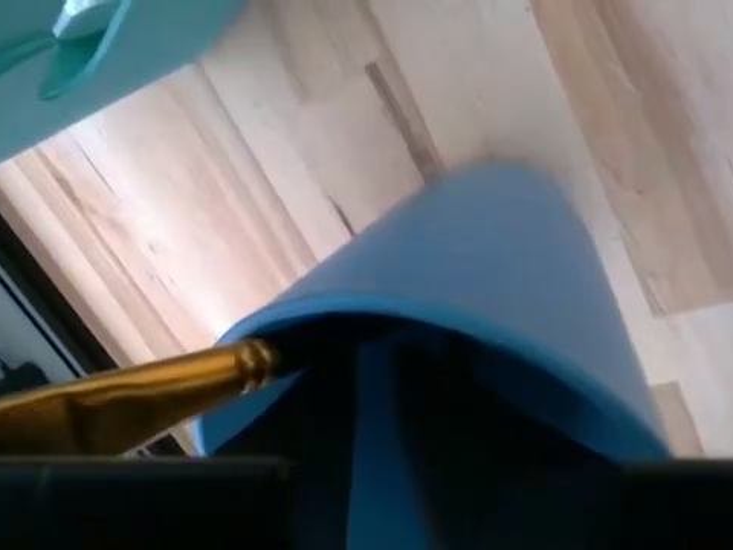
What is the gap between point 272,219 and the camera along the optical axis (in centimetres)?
21.4

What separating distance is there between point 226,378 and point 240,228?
0.521 ft

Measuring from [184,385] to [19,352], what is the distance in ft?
7.866

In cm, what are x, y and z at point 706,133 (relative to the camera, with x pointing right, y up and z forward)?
(9.8, 4.1, 15.0)

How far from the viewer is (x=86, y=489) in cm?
3.3

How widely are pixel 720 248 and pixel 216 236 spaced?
19.4 cm

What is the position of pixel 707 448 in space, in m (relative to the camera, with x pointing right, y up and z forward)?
(0.133, -0.068, 0.201)

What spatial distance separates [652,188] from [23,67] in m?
0.171

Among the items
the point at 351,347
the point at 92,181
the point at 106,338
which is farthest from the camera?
the point at 106,338

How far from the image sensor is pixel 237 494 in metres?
0.034

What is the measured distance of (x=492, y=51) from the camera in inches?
6.17

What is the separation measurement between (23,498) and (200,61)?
188 mm

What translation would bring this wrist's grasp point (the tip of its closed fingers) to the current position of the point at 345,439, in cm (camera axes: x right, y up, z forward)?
(-0.5, -0.6, -3.2)

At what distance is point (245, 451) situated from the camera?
0.195 feet

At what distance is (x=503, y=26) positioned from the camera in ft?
0.501

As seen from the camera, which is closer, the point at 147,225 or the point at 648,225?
the point at 648,225

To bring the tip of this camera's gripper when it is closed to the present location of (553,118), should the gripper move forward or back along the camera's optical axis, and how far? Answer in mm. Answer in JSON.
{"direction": "forward", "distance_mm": 51}

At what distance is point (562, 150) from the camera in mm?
164

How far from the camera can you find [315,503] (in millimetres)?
50

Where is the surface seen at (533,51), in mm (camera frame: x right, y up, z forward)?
(50, 68, 153)

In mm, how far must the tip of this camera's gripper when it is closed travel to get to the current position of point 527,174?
91

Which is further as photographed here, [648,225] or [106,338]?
[106,338]

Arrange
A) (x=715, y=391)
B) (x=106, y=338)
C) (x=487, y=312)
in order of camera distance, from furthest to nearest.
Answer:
(x=106, y=338) → (x=715, y=391) → (x=487, y=312)

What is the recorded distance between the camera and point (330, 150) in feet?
0.623

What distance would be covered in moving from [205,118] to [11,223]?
16.5 cm

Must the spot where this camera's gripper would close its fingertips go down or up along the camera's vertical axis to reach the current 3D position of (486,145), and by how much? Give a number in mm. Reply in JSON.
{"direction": "up", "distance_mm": 64}

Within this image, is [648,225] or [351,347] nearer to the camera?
[351,347]
